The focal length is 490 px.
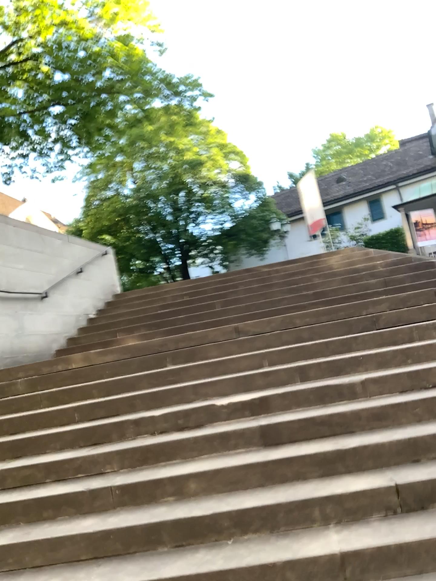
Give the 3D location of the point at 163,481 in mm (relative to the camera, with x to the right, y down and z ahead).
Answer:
(-331, 1222, 3014)

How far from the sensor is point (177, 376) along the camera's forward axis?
4301 mm

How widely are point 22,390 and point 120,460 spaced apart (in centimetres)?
174

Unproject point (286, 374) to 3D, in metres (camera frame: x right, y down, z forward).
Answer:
(0.57, 0.74, 3.98)

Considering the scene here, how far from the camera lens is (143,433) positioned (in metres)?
3.56

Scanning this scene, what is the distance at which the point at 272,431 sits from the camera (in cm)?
329

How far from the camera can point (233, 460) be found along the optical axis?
10.0 feet

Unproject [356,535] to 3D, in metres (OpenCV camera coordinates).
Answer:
(0.66, 1.20, 2.31)

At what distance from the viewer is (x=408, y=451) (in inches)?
111

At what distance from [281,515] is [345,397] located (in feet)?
3.91

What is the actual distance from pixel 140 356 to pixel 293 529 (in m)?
2.70

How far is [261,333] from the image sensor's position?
4781 mm

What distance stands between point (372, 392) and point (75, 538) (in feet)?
7.04

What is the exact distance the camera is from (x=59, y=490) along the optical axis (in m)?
3.05

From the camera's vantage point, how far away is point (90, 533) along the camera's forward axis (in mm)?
2705

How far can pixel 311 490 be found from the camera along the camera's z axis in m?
2.65
